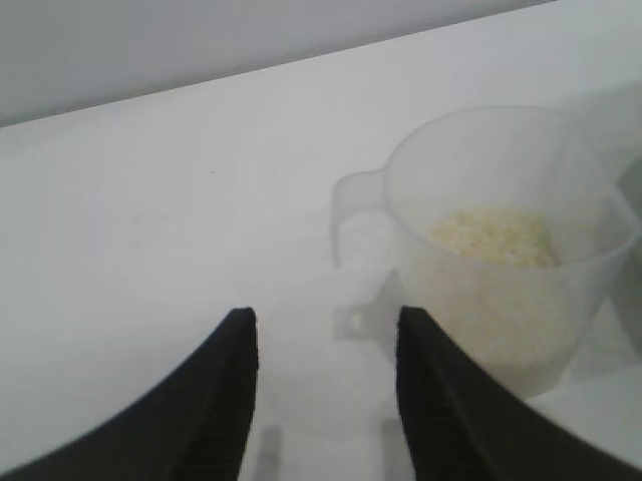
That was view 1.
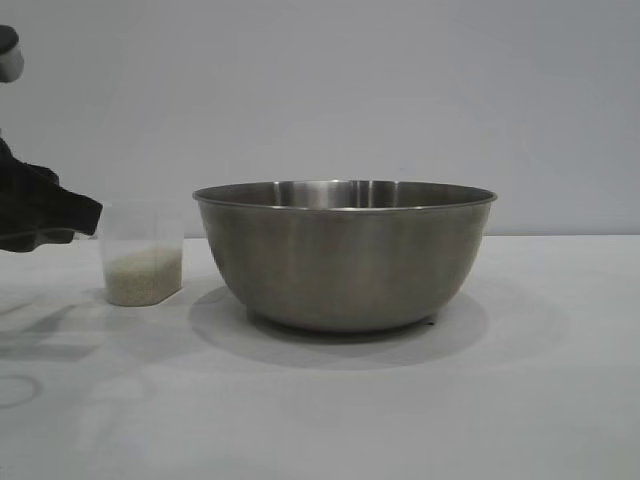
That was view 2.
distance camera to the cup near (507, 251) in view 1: 7.1 inches.
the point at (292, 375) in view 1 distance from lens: 7.6 inches.
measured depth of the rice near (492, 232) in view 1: 7.3 inches.
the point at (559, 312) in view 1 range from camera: 5.6 inches.
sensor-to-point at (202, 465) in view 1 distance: 2.9 inches.
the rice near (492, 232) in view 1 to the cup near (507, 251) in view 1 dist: 0.3 inches.
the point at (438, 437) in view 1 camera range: 3.4 inches.
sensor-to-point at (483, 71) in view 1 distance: 13.2 inches.
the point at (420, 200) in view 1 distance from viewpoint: 7.2 inches.
